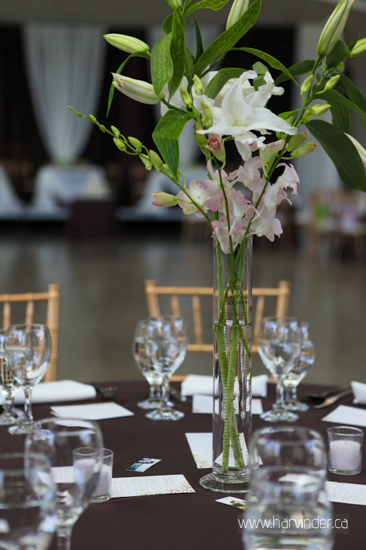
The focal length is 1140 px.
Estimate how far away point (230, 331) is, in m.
1.713
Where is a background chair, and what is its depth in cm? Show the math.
Position in the image: (197, 308)
Edge pixels: (147, 308), (288, 309)
Span in pixels = √((288 − 147)² + (309 − 308)²) = 141 px
Actual span ≈ 33.5 cm
Depth = focal length × actual span / span in pixels = 1140 × 33.5 / 141 = 270.9 cm
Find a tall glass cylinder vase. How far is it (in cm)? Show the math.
Position in the image: (231, 370)
Edge pixels: (229, 492), (245, 238)
Span in pixels = √((245 − 229)² + (492 − 238)²) = 255 px
Actual span ≈ 38.1 cm
Depth = focal length × actual span / span in pixels = 1140 × 38.1 / 255 = 170.3 cm
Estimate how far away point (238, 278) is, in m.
1.711
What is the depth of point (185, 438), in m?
1.902
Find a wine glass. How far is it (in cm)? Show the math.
Position in the image: (27, 364)
Edge pixels: (21, 434), (29, 323)
Span in pixels = √((29 − 21)² + (434 − 323)²) = 111 px
Actual span ≈ 18.8 cm
Depth = focal length × actual span / span in pixels = 1140 × 18.8 / 111 = 193.1 cm
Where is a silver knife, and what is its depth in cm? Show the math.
Position in the image: (333, 399)
Edge pixels: (312, 408), (351, 390)
Span in pixels = √((351 − 312)² + (408 − 390)²) = 43 px
Actual span ≈ 7.9 cm
Depth = focal length × actual span / span in pixels = 1140 × 7.9 / 43 = 209.4 cm
